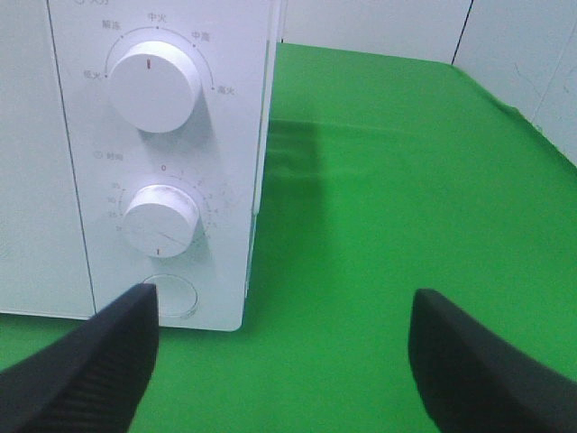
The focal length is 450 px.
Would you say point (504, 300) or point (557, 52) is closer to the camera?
point (504, 300)

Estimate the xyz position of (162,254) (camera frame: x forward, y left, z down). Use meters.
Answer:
(0.244, 0.068, 0.030)

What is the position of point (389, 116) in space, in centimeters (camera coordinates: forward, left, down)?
(72.2, -16.0, -13.3)

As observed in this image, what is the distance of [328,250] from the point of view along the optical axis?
1.359 feet

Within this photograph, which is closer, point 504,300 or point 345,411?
point 345,411

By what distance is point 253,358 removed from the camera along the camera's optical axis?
0.30 meters

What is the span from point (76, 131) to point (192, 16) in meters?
0.08

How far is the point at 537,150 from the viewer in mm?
678

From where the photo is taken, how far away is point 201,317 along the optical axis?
0.963 ft

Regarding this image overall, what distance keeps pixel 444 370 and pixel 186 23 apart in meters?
0.17

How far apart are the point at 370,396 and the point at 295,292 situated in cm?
9.9

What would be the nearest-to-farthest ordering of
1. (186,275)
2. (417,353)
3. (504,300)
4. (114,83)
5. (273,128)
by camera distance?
1. (417,353)
2. (114,83)
3. (186,275)
4. (504,300)
5. (273,128)

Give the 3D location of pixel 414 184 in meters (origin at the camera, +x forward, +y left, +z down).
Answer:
(0.544, -0.151, -0.019)

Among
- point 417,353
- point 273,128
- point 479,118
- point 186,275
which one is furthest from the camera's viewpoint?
point 479,118

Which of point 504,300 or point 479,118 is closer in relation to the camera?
point 504,300

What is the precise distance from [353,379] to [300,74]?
0.66m

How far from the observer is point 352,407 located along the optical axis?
0.28 meters

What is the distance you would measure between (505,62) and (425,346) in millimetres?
835

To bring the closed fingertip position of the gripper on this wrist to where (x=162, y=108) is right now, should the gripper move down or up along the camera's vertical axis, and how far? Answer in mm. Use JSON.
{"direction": "up", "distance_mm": 72}

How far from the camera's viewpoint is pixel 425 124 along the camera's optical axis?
71.1 cm

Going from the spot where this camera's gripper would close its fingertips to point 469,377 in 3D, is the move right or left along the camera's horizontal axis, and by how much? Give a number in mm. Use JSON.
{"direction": "right", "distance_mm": 36}

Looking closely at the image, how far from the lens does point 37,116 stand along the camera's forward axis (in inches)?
8.69

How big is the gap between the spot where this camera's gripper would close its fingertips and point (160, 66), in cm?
12.5

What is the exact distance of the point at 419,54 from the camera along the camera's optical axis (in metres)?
1.03

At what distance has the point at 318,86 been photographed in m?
0.81

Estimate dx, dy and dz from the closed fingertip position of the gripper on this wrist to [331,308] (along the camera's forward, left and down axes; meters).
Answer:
(0.233, -0.033, 0.053)

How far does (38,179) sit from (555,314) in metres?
0.40
